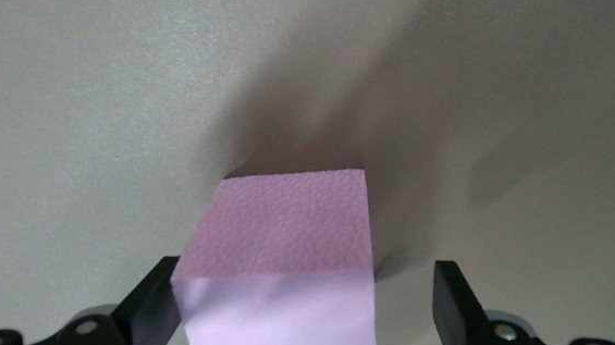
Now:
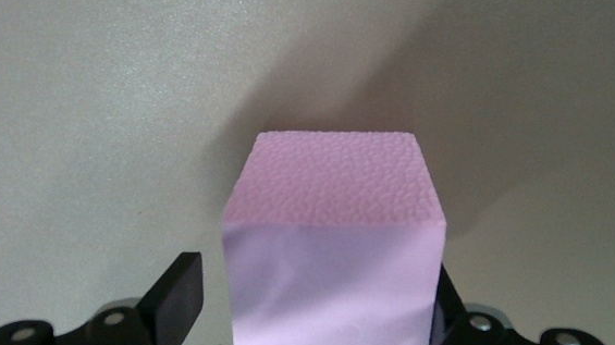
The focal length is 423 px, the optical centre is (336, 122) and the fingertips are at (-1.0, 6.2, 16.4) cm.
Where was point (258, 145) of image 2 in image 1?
[217, 194]
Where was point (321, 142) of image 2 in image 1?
[276, 186]
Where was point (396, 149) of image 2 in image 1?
[343, 189]
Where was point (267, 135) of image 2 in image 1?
[227, 182]
